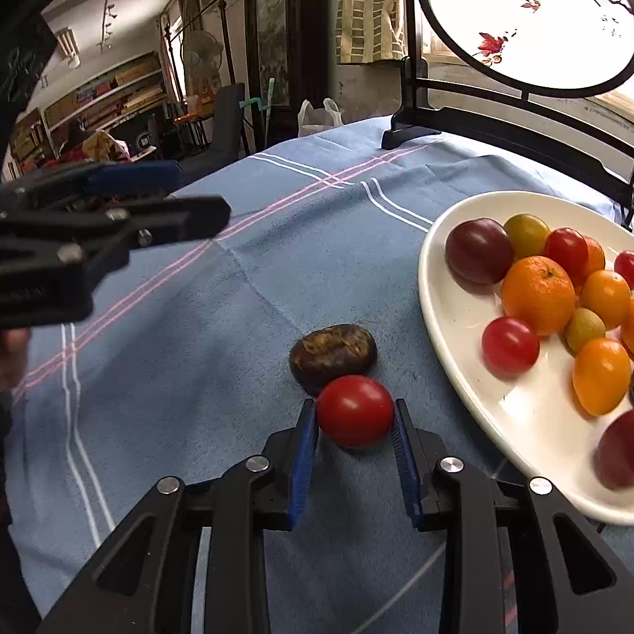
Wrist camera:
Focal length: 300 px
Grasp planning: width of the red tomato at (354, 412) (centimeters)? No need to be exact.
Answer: 3
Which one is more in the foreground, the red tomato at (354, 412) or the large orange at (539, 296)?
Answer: red tomato
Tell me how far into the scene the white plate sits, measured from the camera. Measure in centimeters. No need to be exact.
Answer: 12
